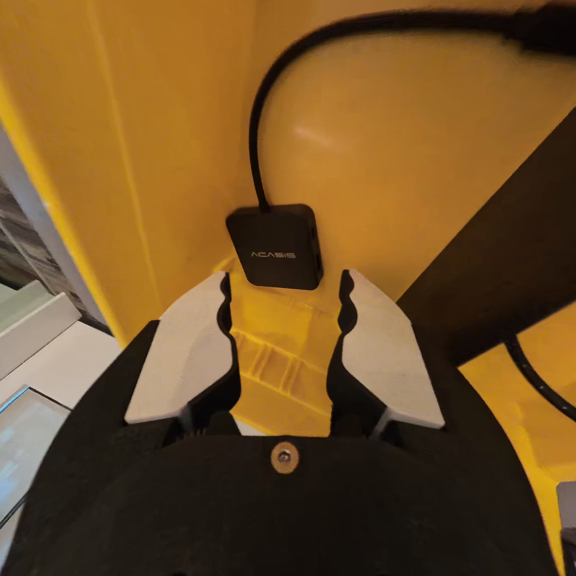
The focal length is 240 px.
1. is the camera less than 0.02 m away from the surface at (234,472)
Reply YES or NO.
NO
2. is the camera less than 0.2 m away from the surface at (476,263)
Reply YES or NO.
YES
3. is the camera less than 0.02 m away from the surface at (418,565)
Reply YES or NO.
NO
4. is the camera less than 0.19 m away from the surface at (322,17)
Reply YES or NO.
YES
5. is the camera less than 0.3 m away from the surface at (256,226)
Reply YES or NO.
YES
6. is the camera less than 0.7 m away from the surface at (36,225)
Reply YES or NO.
YES
